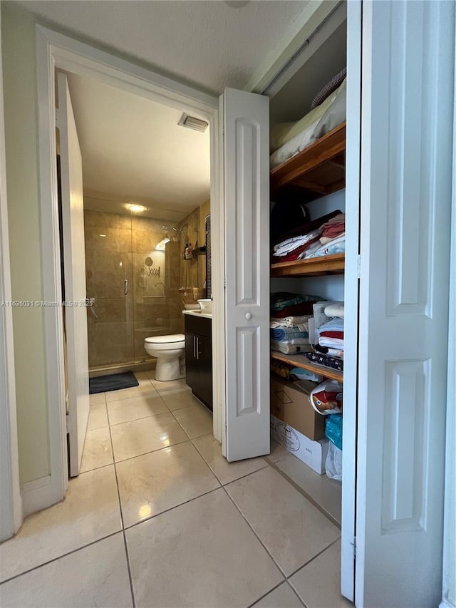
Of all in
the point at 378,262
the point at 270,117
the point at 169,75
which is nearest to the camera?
the point at 378,262

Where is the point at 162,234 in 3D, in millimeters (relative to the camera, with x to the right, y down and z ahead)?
(-1001, -1072, 3641)

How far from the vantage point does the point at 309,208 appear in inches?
70.7

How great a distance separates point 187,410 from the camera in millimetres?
2105

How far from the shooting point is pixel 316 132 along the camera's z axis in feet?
3.82

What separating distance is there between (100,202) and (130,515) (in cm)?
323

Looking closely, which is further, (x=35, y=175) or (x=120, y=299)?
(x=120, y=299)

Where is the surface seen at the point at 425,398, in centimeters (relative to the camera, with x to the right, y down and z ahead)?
(61, 29, 73)

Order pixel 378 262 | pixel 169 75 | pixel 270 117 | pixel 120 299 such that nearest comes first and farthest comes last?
pixel 378 262
pixel 169 75
pixel 270 117
pixel 120 299

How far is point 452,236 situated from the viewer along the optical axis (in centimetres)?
72

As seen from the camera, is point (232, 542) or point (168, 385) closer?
point (232, 542)

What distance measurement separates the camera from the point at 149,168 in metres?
2.32

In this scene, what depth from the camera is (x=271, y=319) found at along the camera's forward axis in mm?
1612

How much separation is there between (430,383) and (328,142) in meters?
1.10

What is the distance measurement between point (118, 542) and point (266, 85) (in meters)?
2.34

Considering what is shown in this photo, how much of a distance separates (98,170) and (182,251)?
1.54 meters

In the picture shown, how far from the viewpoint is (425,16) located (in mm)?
698

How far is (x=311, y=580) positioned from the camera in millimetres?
837

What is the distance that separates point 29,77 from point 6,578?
2026 millimetres

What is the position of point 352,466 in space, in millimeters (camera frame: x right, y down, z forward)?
(391, 511, 747)

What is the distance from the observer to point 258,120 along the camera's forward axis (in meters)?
1.40

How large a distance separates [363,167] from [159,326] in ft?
11.2

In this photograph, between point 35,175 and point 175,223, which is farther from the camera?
point 175,223
